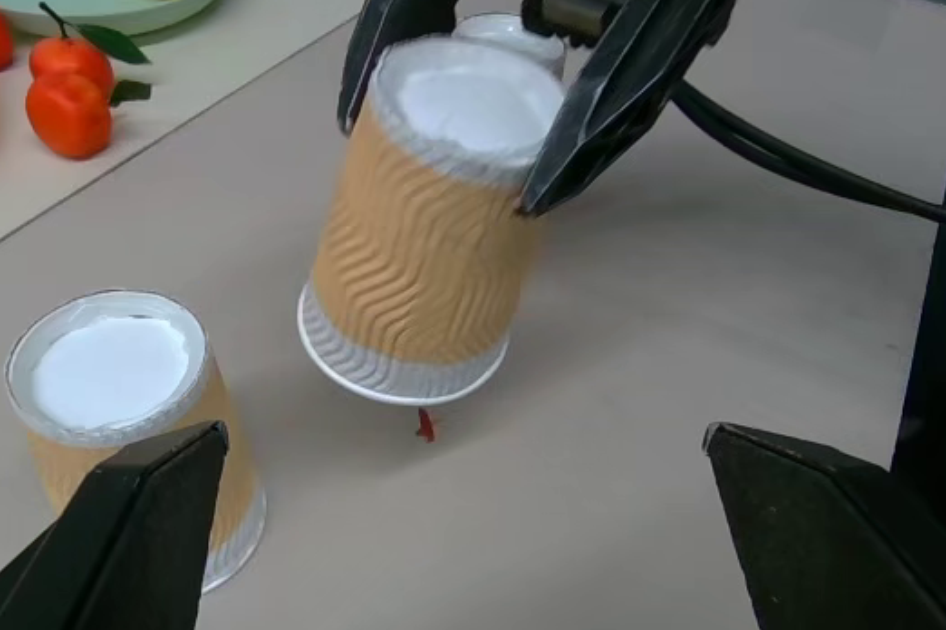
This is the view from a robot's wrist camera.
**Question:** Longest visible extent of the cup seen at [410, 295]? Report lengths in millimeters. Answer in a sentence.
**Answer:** I make the cup seen at [410, 295] about 107 mm.

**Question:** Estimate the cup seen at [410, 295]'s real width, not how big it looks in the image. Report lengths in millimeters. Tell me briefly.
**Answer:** Looks like 58 mm.

